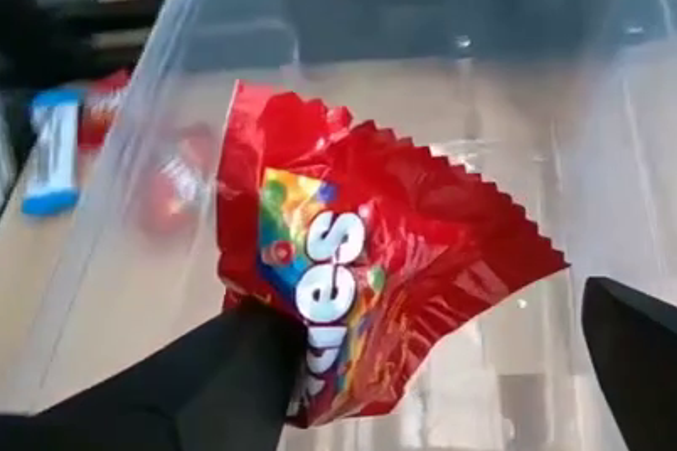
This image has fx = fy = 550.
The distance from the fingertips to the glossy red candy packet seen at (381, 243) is 2.4 cm.
